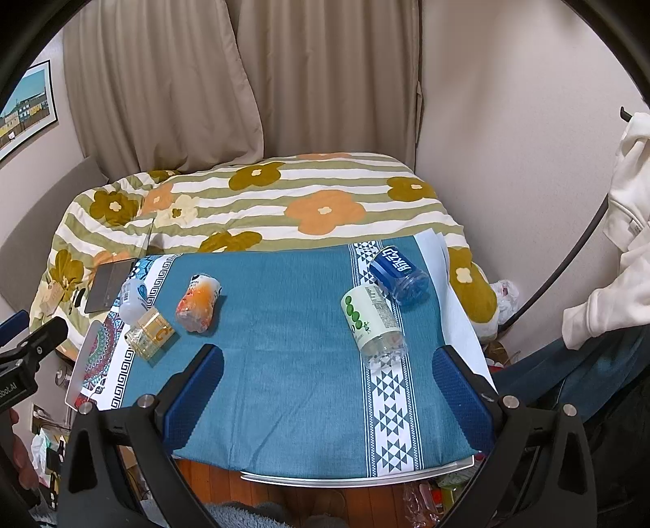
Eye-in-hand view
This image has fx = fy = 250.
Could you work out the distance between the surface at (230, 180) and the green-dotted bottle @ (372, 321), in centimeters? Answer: About 107.6 centimeters.
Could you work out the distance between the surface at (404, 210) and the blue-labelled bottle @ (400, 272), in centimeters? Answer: About 58.8 centimeters.
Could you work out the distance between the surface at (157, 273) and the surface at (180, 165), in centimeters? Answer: About 131.1 centimeters.
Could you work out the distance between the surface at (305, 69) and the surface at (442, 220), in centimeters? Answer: About 109.3 centimeters.
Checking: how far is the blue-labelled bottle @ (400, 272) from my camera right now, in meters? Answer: About 0.369 meters.
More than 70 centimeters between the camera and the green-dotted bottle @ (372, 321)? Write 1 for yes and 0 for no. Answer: 0
